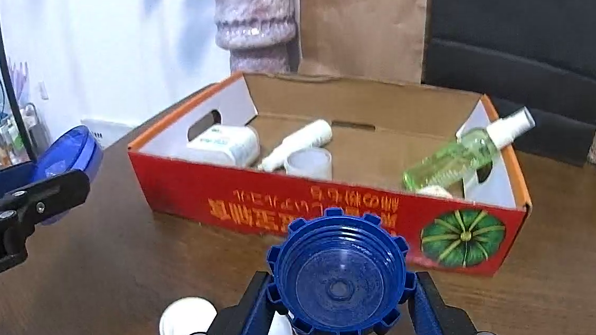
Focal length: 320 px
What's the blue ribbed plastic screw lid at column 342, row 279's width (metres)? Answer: 0.050m
